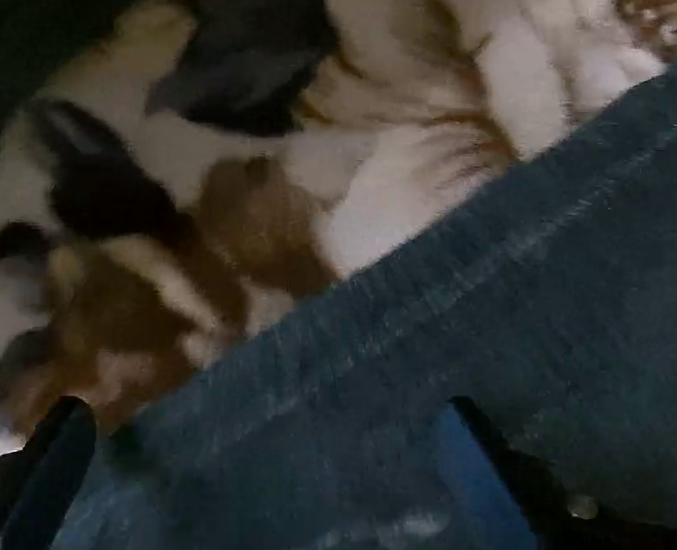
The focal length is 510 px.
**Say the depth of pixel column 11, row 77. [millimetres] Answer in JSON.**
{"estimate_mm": 83}

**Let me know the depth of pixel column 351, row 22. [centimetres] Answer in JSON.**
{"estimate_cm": 8.8}

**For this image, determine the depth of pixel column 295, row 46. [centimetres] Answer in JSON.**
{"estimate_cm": 8.8}

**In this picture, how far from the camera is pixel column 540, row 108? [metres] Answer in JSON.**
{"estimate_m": 0.096}

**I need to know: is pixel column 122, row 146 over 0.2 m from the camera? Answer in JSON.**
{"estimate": false}

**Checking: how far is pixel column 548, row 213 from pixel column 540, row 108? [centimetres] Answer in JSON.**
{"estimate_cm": 2.2}

